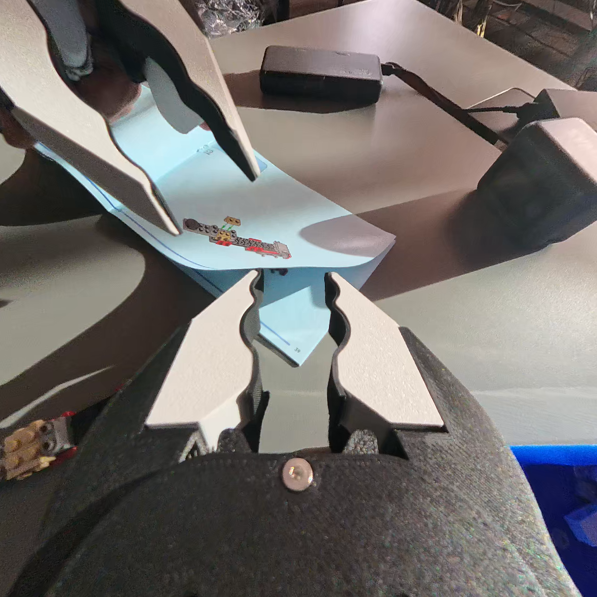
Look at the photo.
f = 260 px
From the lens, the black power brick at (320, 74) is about 26.4 centimeters away.
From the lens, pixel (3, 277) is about 17.9 centimeters away.
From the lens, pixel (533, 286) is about 19.5 centimeters away.
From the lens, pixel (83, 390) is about 15.2 centimeters away.
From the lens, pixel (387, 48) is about 33.8 centimeters away.
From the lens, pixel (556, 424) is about 15.5 centimeters away.
